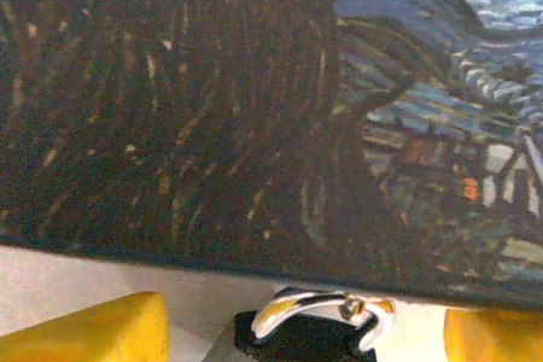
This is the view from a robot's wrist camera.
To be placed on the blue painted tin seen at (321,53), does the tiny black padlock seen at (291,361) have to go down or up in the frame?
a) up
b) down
a
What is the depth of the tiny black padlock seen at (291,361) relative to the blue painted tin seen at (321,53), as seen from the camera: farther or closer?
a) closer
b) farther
b
